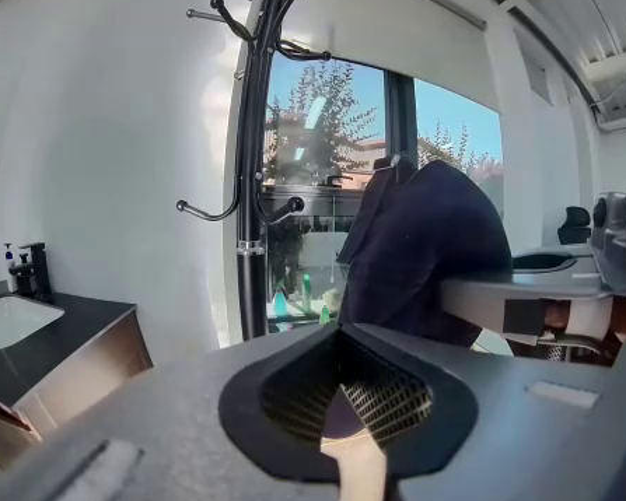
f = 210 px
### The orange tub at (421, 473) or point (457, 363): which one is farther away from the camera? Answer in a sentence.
There isn't an orange tub in this view.

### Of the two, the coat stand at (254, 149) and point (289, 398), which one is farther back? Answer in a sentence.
The coat stand at (254, 149) is further away.

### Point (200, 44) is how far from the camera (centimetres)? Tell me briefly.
About 44.3 centimetres.

